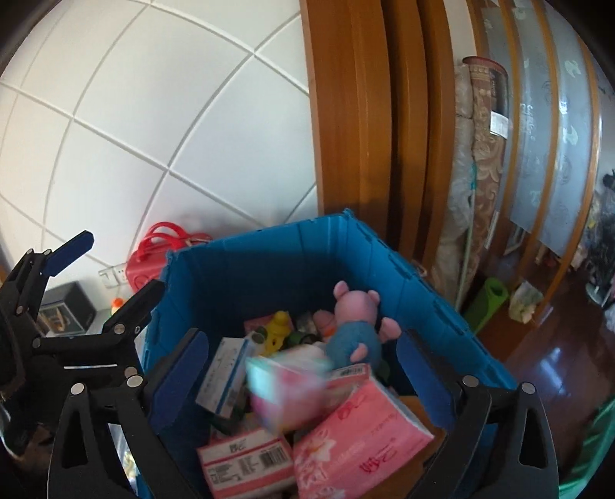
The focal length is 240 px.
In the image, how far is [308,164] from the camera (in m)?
0.698

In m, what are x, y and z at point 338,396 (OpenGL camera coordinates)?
(0.041, -0.154, -0.237)

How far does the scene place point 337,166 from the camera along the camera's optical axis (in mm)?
610

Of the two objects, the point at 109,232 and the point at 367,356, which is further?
the point at 109,232

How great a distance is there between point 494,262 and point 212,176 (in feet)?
4.643

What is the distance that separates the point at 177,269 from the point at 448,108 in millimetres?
878

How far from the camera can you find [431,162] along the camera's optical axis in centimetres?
64.4

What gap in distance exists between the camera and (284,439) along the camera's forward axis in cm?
22.2

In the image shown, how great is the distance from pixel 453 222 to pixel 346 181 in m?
0.476

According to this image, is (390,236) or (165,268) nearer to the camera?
(165,268)

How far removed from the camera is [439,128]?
564 mm

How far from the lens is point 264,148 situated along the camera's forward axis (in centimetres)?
63.1

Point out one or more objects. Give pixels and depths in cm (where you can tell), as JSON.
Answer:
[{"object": "pink-and-teal Kotex pack", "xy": [288, 388]}, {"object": "blue plastic crate", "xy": [269, 250], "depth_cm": 51.0}, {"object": "pink pig plush", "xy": [354, 311], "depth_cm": 39.6}, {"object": "white-and-blue paracetamol box", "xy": [223, 376], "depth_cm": 29.9}, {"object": "yellow toy", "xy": [279, 323], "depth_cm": 48.3}]

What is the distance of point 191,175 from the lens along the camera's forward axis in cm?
60.8

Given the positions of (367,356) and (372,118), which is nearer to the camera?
(367,356)

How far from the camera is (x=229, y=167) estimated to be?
2.079ft

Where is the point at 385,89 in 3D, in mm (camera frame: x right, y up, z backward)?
(215, 448, -469)

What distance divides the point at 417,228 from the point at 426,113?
421 millimetres
